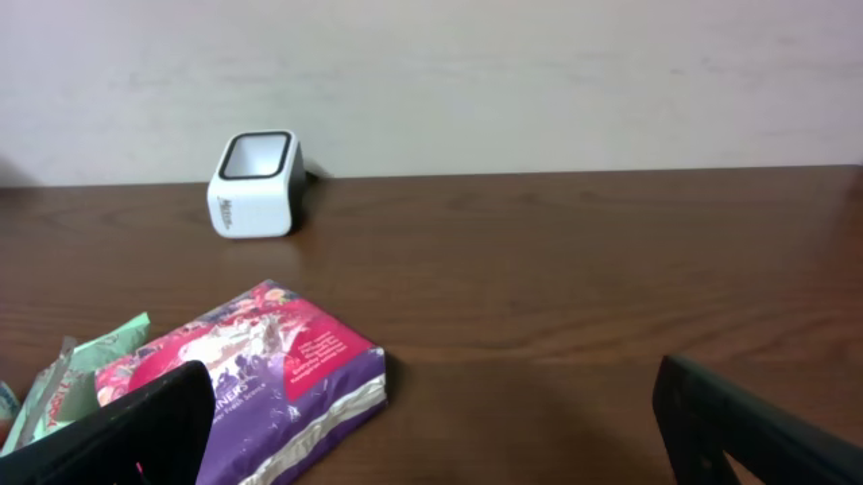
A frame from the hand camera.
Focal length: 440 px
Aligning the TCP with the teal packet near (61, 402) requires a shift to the left.
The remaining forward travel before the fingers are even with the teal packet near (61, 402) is 0.115 m.
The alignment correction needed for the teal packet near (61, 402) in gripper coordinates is 0.212 m left and 0.117 m down.
